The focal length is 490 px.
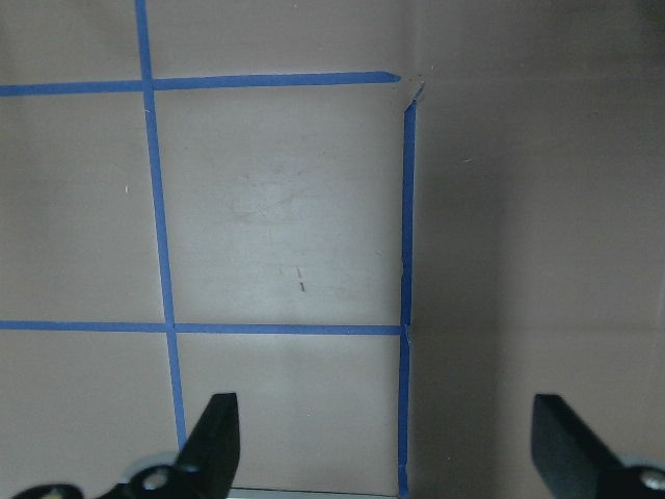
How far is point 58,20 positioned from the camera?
17.00 inches

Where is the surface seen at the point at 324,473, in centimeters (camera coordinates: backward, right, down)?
(-52.2, -1.8, 24.2)

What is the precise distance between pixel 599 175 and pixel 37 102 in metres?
0.517

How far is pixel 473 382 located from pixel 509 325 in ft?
0.224

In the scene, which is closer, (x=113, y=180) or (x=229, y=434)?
(x=229, y=434)

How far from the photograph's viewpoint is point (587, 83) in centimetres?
41.4

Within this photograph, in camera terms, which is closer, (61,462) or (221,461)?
(221,461)

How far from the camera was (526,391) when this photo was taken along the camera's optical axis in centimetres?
48.4

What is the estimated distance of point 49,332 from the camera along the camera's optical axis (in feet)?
1.664

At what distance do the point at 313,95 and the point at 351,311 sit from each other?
0.206m

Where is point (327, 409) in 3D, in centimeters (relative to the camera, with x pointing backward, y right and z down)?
(-50.4, -1.4, 16.7)

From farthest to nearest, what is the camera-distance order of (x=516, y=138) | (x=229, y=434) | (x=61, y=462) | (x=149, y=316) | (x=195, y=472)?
1. (x=61, y=462)
2. (x=149, y=316)
3. (x=516, y=138)
4. (x=229, y=434)
5. (x=195, y=472)

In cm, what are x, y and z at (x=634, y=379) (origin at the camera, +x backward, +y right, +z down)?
(-47.3, 28.7, 12.8)

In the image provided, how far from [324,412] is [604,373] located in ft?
0.920

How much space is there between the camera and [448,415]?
49.6 cm

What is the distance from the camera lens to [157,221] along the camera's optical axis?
471 millimetres

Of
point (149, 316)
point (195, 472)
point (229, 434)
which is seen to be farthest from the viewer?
point (149, 316)

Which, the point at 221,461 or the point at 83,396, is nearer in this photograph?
the point at 221,461

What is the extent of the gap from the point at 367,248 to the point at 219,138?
17.1cm

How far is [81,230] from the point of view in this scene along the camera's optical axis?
47.8 cm

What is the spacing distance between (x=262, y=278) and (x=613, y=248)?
330 mm

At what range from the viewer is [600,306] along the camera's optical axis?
0.459 m

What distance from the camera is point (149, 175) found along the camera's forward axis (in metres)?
0.460
